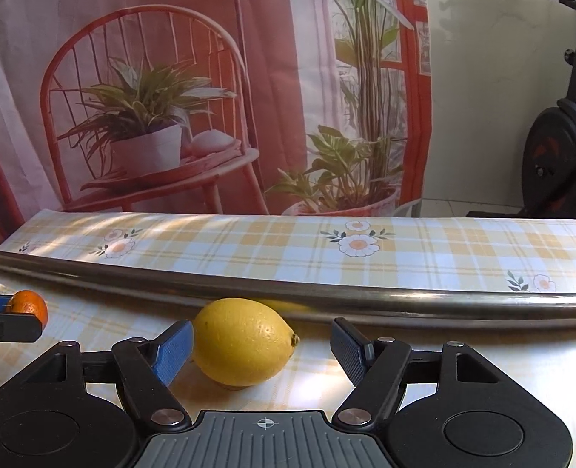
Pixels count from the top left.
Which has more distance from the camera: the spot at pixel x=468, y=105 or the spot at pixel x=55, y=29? The spot at pixel x=468, y=105
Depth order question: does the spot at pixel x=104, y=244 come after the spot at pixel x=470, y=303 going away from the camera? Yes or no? Yes
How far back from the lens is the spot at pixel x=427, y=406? About 56mm
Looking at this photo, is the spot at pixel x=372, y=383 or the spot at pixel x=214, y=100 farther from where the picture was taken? The spot at pixel x=214, y=100
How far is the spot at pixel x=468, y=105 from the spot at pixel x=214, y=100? About 952mm
